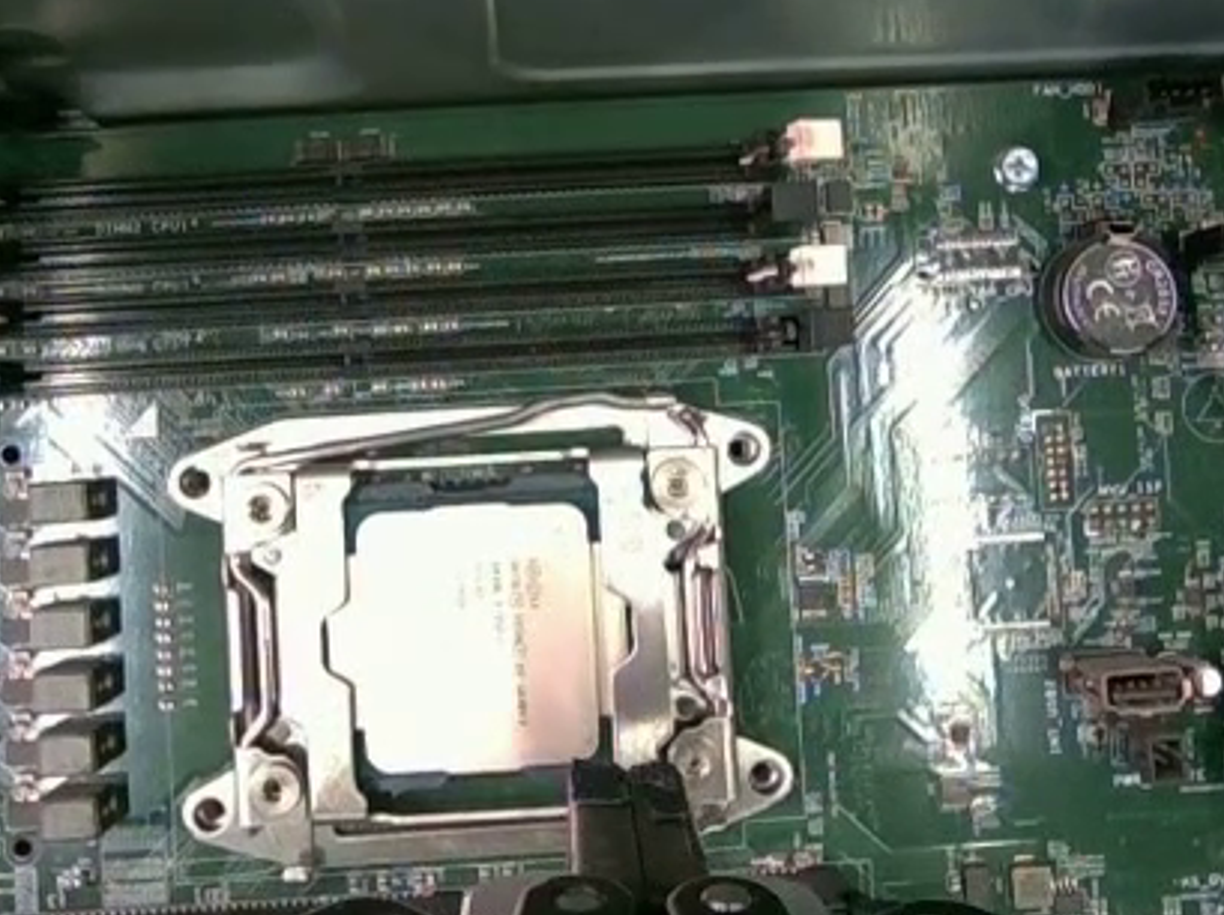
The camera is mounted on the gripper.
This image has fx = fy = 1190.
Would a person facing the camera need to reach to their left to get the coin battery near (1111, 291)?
yes
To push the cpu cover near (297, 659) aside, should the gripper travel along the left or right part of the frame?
left
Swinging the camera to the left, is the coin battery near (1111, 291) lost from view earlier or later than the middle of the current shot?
earlier
